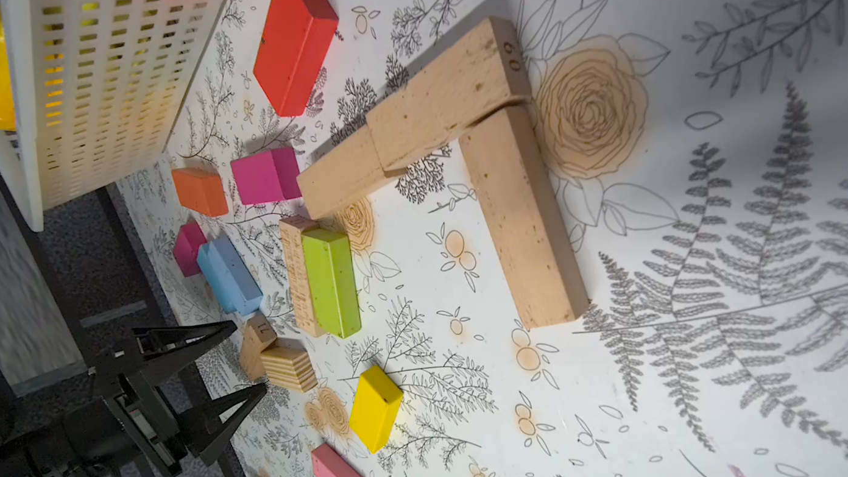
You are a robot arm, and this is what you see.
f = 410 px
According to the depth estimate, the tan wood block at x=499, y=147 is 15.0 centimetres from the camera.
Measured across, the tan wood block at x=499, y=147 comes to 2.7 centimetres.
